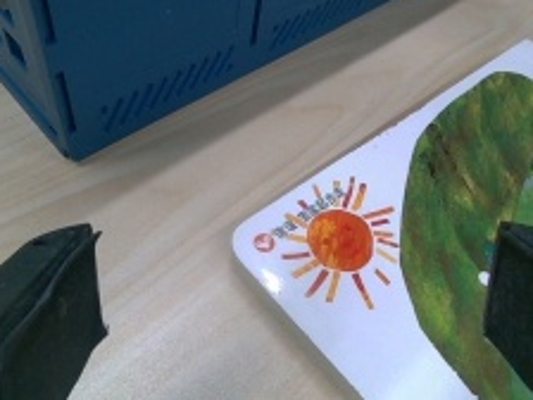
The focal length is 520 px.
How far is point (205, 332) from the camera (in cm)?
15.8
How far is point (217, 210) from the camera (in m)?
0.183
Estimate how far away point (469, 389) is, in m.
0.146
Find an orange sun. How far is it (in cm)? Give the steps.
Pixel: (339, 239)
Edges: (293, 231), (392, 247)
Size in the image = √((392 - 293)² + (247 - 231)²) = 100 px
Physical size ≈ 3.3 cm
Depth = focal length × physical size / size in the image = 520 × 3.3 / 100 = 17.2 cm
